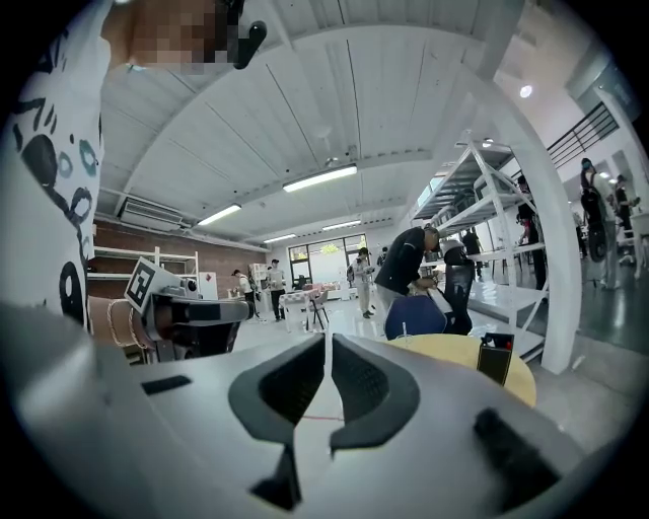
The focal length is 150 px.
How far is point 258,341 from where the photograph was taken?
2744 millimetres

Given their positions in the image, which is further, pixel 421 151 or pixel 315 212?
pixel 315 212

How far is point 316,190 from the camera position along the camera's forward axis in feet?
10.470

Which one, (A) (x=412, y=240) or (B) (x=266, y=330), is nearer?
(A) (x=412, y=240)

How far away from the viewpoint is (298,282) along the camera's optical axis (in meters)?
4.911

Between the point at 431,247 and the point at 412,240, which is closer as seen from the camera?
the point at 412,240

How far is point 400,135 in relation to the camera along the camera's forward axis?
71.76 inches

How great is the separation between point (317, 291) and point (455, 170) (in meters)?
3.139

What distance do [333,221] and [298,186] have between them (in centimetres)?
248.6

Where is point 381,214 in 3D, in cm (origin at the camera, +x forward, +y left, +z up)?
(467.5, -177.2, 146.8)

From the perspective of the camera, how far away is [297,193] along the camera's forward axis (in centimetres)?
319.9

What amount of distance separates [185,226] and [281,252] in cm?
302.0

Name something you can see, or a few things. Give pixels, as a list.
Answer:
- thin straw (405, 330)

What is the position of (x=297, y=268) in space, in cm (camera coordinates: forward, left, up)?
(499.9, 96.4, -27.4)

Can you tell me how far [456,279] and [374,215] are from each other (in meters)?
3.823

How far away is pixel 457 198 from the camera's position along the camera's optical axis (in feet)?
4.246

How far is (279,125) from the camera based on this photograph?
1.516 metres

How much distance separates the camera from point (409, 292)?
1.275 metres
